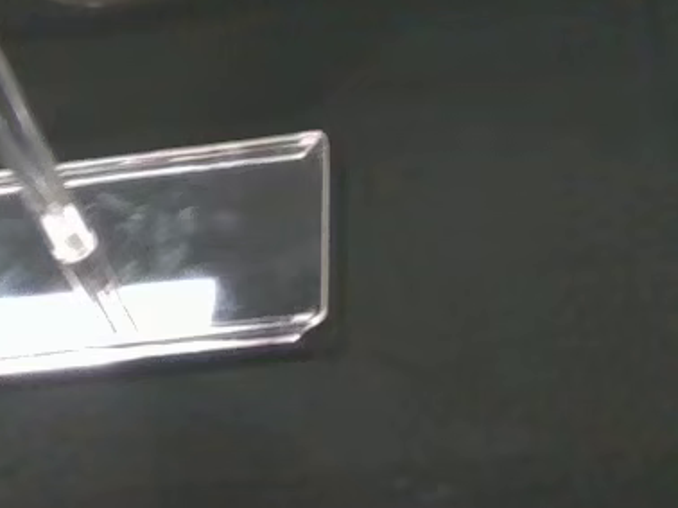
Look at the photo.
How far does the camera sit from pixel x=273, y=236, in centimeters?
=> 43.1
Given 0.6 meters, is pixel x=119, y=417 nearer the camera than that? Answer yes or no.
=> yes
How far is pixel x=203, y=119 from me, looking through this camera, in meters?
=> 0.482
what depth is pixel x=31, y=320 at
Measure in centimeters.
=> 42.5
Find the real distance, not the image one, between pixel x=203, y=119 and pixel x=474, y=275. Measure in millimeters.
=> 151
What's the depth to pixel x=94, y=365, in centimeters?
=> 40.7
